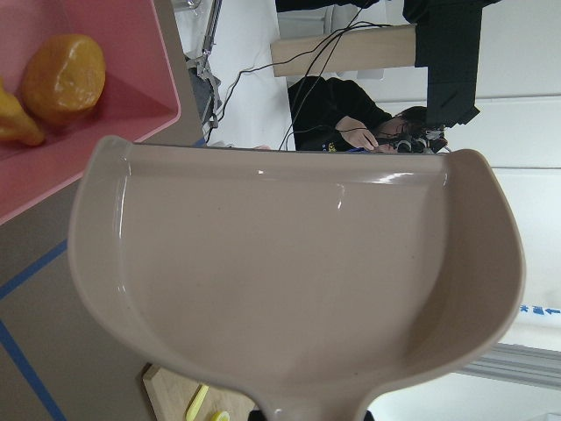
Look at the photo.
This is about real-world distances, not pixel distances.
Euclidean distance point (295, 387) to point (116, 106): 365 mm
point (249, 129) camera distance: 1053 mm
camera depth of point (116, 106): 440 mm
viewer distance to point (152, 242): 230 mm
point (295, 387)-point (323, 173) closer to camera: Point (295, 387)
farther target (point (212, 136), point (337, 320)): Point (212, 136)
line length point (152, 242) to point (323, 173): 108 mm
